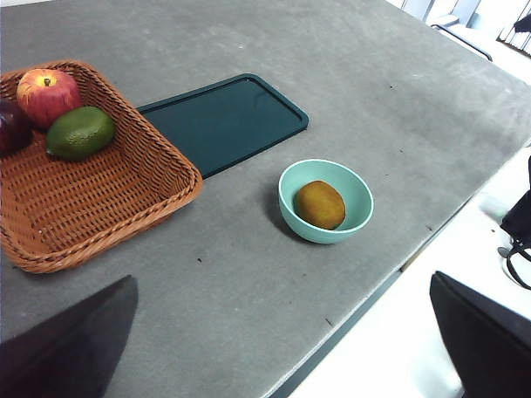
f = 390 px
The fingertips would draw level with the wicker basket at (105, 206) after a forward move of 0.314 meters.
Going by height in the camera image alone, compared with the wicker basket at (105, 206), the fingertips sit lower.
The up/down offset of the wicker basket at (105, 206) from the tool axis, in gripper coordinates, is 0.107 meters down.
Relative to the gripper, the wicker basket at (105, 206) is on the left.
